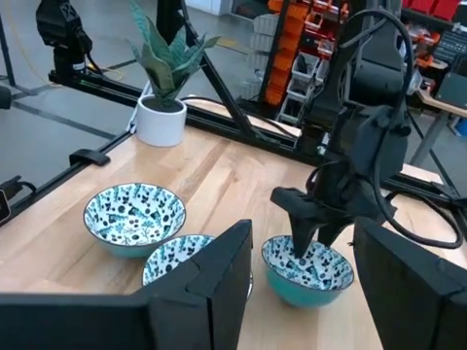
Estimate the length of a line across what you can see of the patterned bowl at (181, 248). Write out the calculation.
Actual size ~ 7.9 cm
Edges: (143, 273), (201, 234)
Size in the image = sqrt((201 - 143)**2 + (273 - 234)**2) = 70 px
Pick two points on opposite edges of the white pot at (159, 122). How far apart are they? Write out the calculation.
Actual size ~ 9.4 cm
Edges: (136, 117), (184, 125)
Size in the image = sqrt((184 - 136)**2 + (125 - 117)**2) = 49 px
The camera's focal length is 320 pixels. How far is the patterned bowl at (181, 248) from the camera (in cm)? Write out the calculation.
Depth = focal length * actual size / size in the image = 320 * 7.9 / 70 = 36.1 cm
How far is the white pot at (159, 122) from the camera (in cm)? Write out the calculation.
Depth = focal length * actual size / size in the image = 320 * 9.4 / 49 = 61.4 cm
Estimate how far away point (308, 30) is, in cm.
251.3
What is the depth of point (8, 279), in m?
0.345
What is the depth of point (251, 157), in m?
0.705
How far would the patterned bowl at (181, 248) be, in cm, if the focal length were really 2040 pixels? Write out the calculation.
Depth = focal length * actual size / size in the image = 2040 * 7.9 / 70 = 230.2 cm
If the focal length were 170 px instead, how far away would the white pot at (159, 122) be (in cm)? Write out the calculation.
Depth = focal length * actual size / size in the image = 170 * 9.4 / 49 = 32.6 cm
